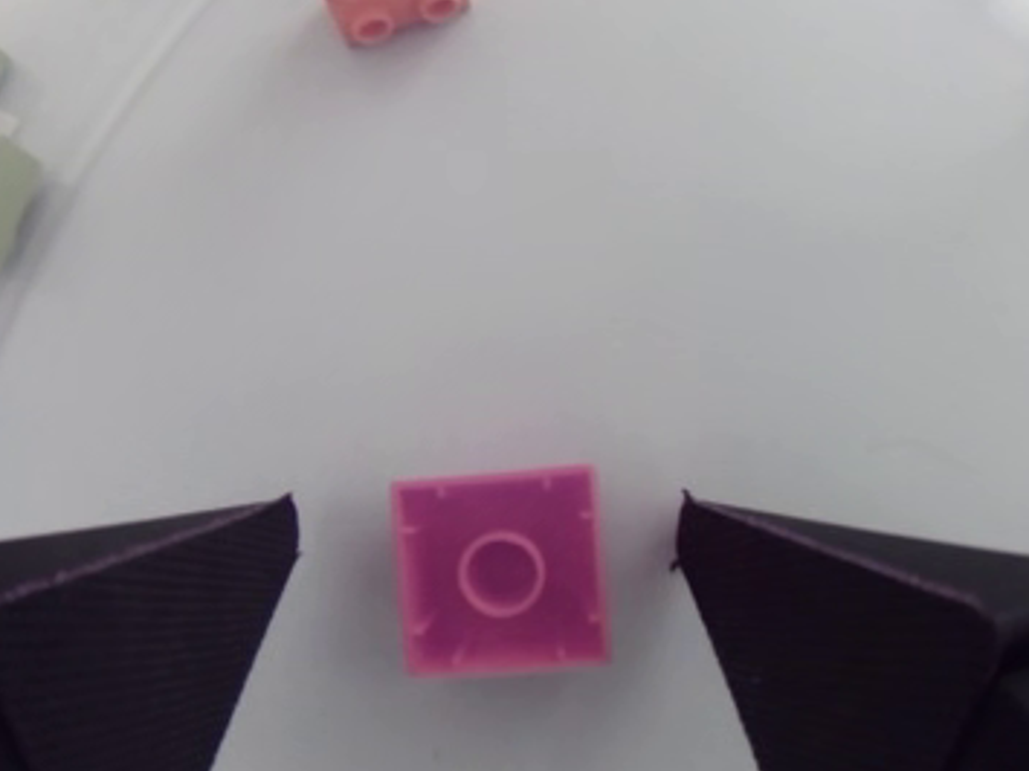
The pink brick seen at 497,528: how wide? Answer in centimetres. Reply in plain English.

To grasp the pink brick seen at 497,528, the gripper must open about 3.0cm.

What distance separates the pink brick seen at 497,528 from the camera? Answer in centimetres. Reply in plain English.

The pink brick seen at 497,528 lies at roughly 9.8cm from the camera.

